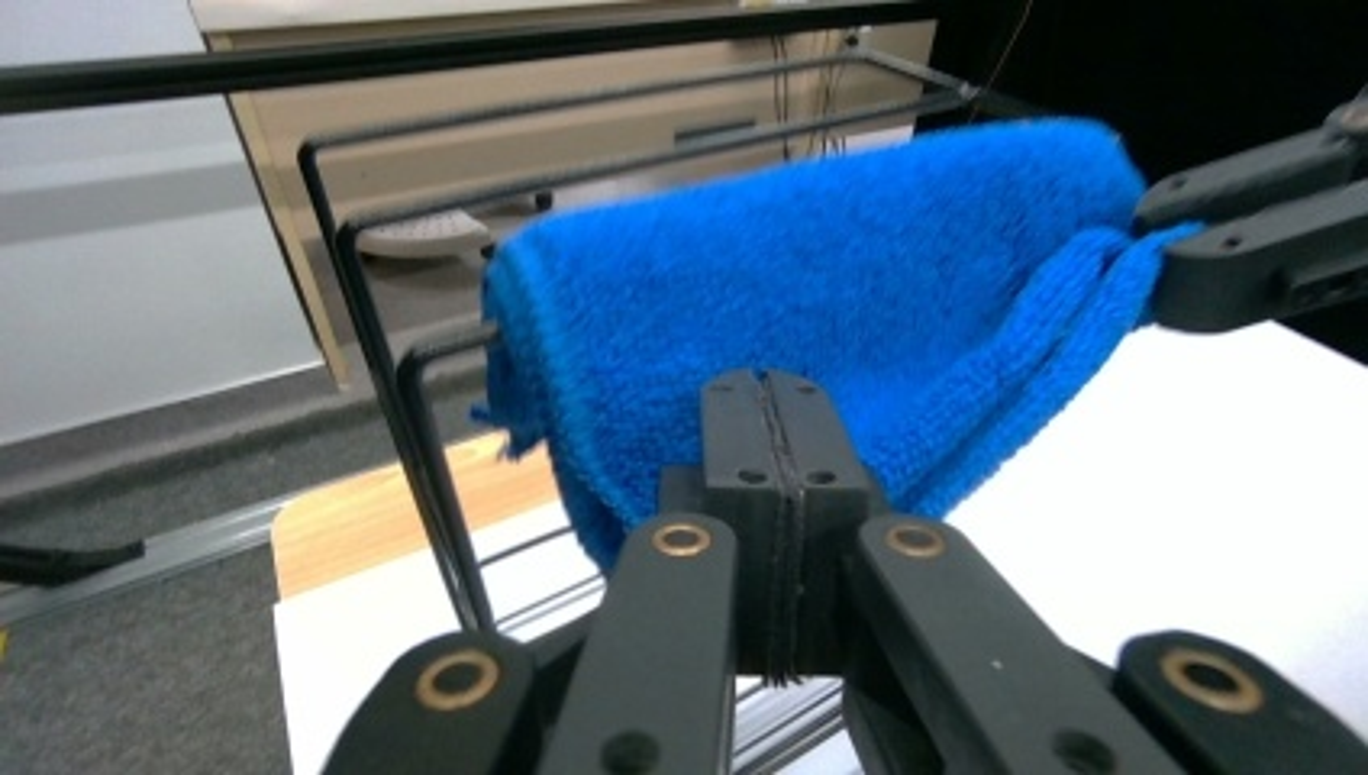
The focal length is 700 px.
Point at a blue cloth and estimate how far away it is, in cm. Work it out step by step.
Position in the image: (924, 272)
Edges: (492, 421), (1158, 276)
Span in the image = √((1158 − 492)² + (421 − 276)²) = 682 px
Real span ≈ 13.6 cm
Depth = focal length × real span / span in the image = 700 × 13.6 / 682 = 14.0 cm
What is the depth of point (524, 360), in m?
0.127
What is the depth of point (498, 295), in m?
0.114
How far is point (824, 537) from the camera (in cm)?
8.0
